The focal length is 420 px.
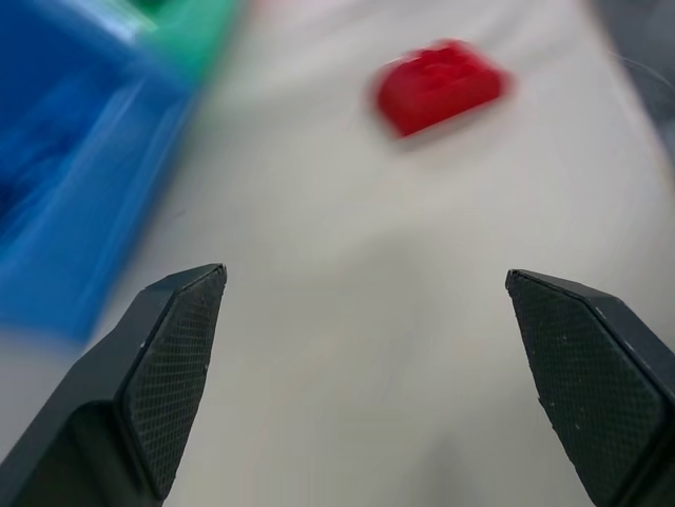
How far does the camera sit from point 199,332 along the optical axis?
0.08 m

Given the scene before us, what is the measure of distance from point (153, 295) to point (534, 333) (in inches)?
3.05

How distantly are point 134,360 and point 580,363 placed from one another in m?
0.07

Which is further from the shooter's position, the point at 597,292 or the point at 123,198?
the point at 123,198

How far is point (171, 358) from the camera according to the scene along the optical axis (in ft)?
0.23

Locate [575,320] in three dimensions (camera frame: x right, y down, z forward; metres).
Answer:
(0.043, 0.012, 0.073)

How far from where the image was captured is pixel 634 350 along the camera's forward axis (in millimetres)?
62

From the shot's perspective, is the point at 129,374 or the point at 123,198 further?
the point at 123,198

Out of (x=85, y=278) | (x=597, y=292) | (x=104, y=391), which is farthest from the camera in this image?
(x=85, y=278)

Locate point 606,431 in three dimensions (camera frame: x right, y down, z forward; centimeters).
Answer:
(4.3, 2.8, 6.5)

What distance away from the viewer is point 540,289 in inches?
3.42

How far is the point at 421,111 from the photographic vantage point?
0.566ft

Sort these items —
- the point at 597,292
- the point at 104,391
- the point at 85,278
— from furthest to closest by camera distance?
the point at 85,278 → the point at 597,292 → the point at 104,391

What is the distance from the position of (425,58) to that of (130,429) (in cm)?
18.5

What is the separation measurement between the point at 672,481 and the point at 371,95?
0.625ft

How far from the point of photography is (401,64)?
0.624 ft

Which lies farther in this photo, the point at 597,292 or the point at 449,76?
the point at 449,76

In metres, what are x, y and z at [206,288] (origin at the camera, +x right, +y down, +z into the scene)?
(-0.028, 0.007, 0.088)

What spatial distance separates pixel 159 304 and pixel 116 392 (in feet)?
0.06

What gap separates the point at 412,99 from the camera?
0.17 metres

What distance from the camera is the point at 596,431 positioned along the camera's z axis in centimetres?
6.8

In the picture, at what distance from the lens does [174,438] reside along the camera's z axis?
0.07 meters
